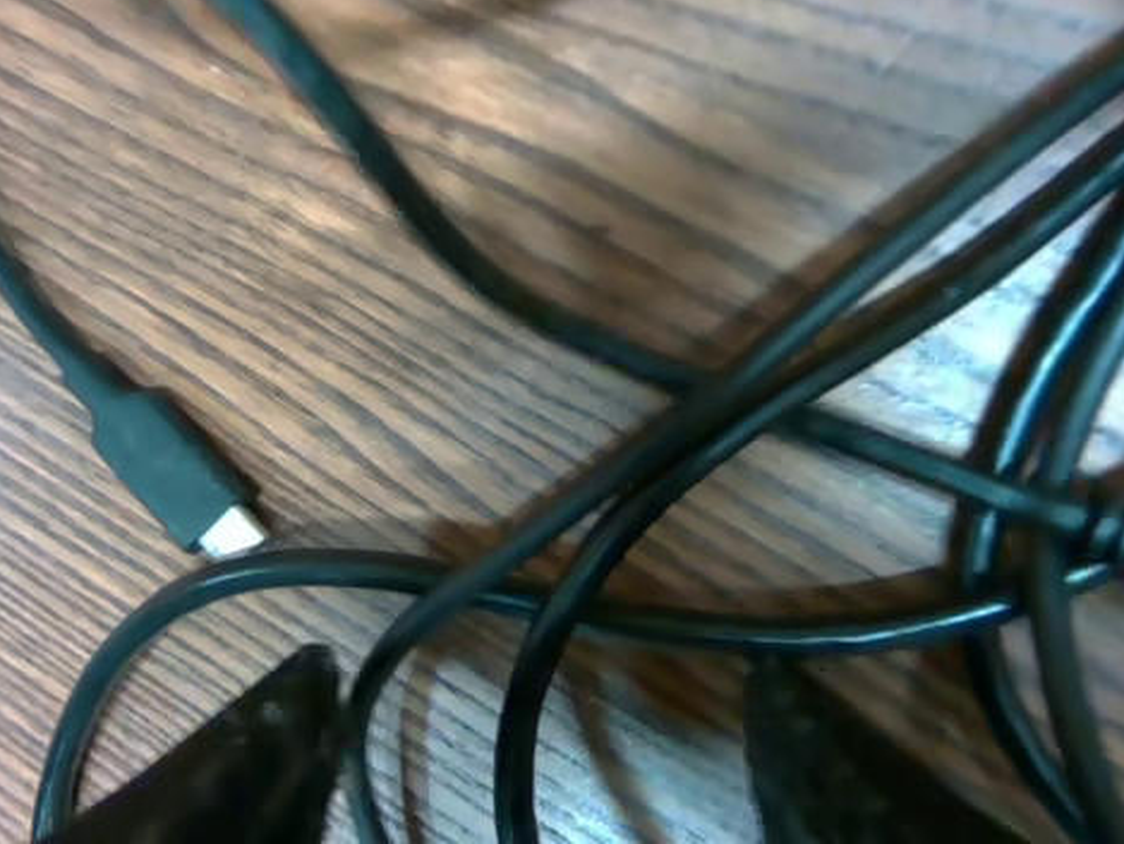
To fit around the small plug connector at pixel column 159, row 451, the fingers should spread 13 mm.
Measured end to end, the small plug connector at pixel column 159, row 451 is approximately 32 mm.
